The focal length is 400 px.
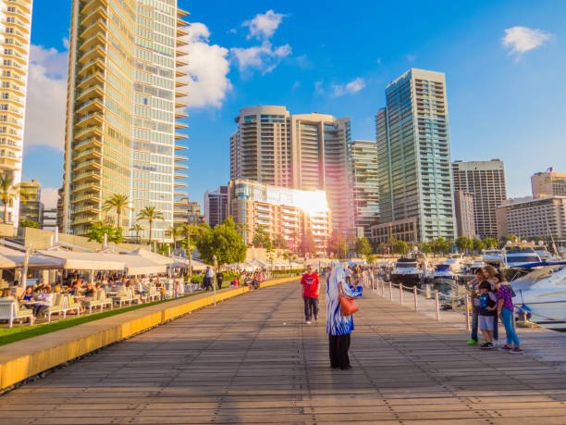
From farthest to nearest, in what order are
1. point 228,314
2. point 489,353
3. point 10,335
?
point 228,314 → point 10,335 → point 489,353

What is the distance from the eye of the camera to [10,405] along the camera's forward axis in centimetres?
493

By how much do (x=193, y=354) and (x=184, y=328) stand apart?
3.78m

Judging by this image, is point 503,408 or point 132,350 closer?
point 503,408

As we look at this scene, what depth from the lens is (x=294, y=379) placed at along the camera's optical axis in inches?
233

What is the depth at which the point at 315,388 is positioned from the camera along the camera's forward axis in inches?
214

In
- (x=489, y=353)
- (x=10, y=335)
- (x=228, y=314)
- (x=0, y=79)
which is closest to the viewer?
(x=489, y=353)

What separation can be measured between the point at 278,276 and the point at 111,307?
167 feet

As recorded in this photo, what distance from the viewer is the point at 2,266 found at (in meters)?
12.6

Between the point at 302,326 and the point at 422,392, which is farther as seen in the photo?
the point at 302,326

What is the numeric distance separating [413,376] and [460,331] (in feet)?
16.1

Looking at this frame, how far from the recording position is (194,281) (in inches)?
1417

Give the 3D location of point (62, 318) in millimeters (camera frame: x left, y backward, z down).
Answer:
(7468, -13680, 3569)

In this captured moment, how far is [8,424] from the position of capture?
4297 mm

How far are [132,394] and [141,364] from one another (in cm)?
187

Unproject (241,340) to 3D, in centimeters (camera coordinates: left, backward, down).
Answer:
(96, -938, 296)

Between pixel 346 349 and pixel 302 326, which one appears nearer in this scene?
pixel 346 349

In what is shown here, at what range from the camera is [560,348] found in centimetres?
788

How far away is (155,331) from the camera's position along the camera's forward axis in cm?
1100

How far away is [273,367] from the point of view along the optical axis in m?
6.71

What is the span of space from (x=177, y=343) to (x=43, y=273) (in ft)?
63.6

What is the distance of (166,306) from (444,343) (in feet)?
29.5

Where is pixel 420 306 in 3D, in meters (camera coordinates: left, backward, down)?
(-5.62, -16.55, 3.83)
